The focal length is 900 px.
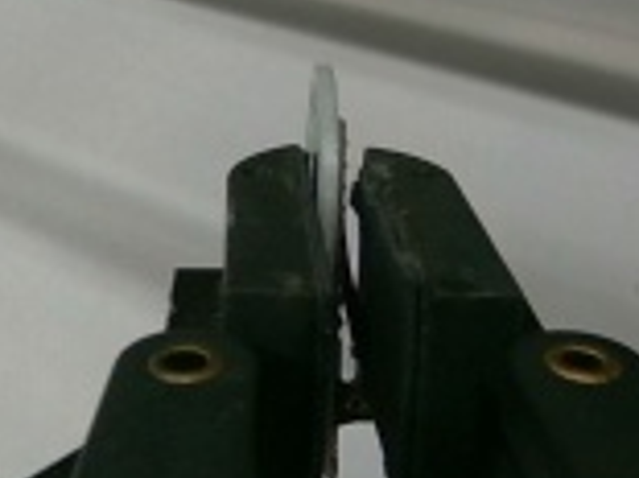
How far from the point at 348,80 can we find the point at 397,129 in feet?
0.06

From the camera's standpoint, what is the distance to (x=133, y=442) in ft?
0.20

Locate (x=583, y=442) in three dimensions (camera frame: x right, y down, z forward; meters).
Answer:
(0.018, 0.014, 0.063)

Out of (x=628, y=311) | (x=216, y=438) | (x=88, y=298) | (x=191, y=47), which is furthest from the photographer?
(x=191, y=47)

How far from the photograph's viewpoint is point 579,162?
0.576 ft

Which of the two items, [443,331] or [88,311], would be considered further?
[88,311]

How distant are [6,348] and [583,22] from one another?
138 mm

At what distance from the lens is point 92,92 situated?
209 mm

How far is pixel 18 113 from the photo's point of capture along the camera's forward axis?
0.21 meters

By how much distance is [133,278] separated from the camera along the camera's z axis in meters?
0.18

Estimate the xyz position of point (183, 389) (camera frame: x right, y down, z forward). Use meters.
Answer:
(-0.010, 0.011, 0.065)

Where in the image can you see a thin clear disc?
(323, 117)

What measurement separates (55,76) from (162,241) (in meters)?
0.06

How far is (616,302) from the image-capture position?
0.16 m

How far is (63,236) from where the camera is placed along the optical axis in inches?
7.43

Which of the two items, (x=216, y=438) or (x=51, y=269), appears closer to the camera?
(x=216, y=438)

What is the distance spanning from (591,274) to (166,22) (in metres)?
0.12

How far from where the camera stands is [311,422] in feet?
0.25
